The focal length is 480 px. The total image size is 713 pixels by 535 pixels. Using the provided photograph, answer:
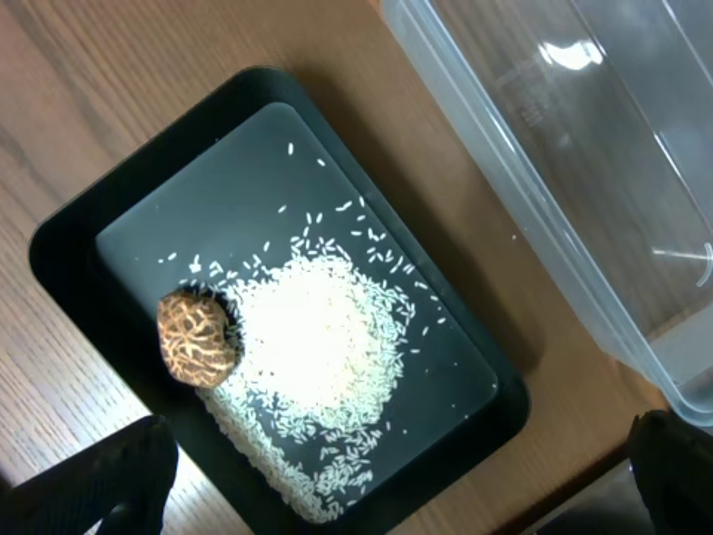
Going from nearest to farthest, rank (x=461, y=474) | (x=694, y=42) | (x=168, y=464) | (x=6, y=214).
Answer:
(x=168, y=464), (x=694, y=42), (x=461, y=474), (x=6, y=214)

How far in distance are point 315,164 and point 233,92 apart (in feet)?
0.210

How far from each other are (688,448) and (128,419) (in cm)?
34.3

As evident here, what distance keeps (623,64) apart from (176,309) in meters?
0.331

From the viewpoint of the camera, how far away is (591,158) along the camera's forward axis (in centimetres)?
31.5

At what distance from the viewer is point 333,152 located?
316 mm

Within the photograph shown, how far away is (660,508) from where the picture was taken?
0.082m

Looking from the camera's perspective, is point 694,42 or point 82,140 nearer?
point 694,42

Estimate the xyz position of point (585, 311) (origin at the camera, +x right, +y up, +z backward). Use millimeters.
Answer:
(147, -28, -295)

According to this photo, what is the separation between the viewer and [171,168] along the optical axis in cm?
32.0

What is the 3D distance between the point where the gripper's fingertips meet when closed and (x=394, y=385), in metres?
0.240

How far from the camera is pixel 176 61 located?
0.322m

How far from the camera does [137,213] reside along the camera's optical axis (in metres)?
0.328

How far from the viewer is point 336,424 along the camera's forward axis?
0.332 metres

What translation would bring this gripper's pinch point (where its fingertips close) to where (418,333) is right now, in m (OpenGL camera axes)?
(0.034, -0.011, -0.232)

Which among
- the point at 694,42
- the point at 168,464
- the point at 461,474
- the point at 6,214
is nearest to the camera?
the point at 168,464

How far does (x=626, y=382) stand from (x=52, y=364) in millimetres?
393

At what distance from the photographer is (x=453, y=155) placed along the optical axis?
0.320m

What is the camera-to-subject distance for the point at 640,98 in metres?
0.306

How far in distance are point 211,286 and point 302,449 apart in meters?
0.127

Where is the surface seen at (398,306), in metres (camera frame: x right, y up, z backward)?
(0.029, -0.027, -0.325)

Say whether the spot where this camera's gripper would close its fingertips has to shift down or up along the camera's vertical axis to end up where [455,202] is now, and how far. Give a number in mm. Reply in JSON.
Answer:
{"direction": "up", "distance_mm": 78}

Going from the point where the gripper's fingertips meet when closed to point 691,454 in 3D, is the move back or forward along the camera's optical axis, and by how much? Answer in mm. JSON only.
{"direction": "back", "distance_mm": 23}

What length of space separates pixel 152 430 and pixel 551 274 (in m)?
0.285

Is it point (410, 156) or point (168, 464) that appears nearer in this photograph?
point (168, 464)

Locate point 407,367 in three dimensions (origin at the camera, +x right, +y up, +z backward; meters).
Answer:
(0.036, -0.069, -0.328)

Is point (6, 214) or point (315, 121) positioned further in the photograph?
point (6, 214)
